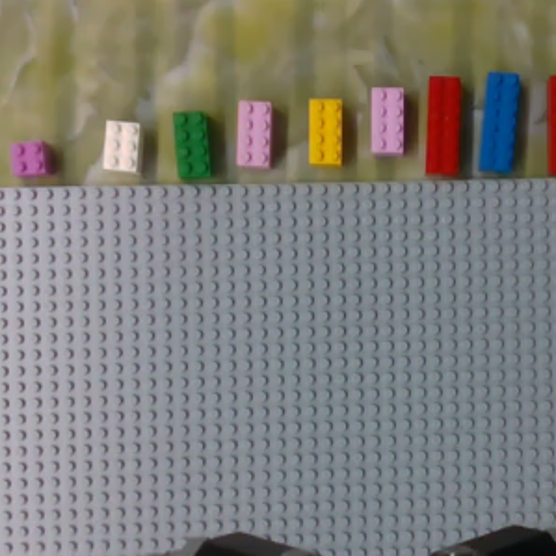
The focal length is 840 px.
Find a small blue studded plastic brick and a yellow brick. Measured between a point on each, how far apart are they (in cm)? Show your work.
Small blue studded plastic brick: pixel (503, 99), depth ≈ 41.4 cm
Yellow brick: pixel (324, 106), depth ≈ 41.1 cm
Difference in the image plane ≈ 8.8 cm
Depth difference = 41.4 − 41.1 = 0.3 cm
Total distance = √(difference in the image plane² + depth difference²) = √(8.8² + 0.3²) = 8.8 cm
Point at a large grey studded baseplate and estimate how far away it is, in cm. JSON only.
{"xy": [357, 369], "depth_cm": 41.8}
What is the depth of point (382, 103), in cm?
41.2
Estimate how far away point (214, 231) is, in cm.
41.7
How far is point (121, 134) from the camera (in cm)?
40.9
